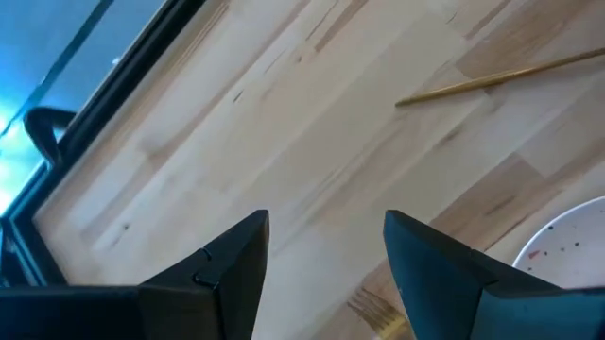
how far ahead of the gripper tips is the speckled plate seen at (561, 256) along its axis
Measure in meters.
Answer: 0.098 meters
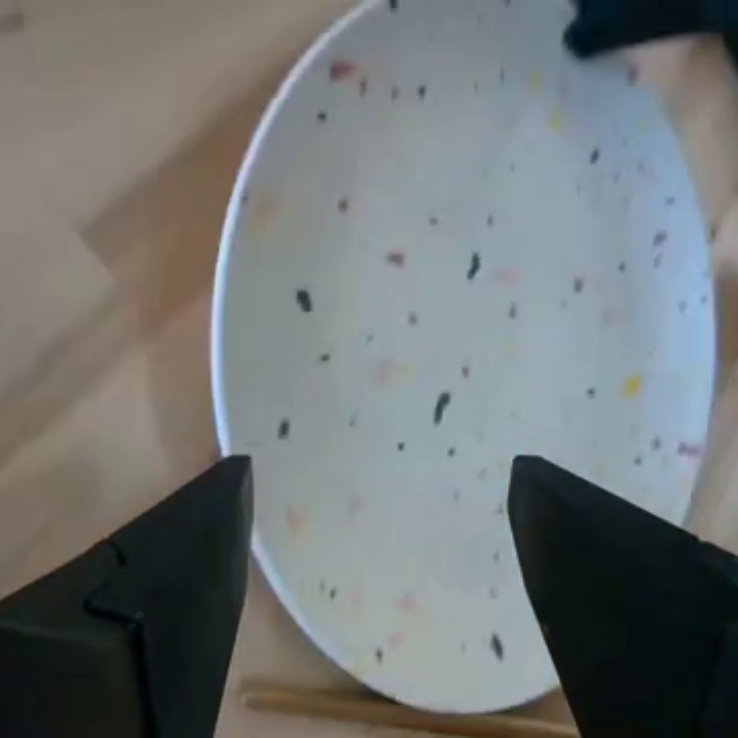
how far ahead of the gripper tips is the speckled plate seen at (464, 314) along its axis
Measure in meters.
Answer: 0.097 meters
